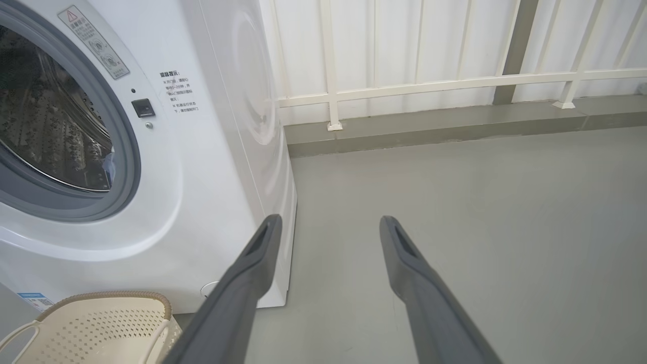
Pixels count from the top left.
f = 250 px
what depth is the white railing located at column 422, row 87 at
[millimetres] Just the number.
1117

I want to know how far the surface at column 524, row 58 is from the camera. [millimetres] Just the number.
1099

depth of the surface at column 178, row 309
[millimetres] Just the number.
514

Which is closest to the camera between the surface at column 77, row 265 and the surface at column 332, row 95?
surface at column 77, row 265

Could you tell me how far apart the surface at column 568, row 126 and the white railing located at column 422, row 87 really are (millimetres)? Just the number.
695

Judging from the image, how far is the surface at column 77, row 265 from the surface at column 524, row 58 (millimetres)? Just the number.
1670

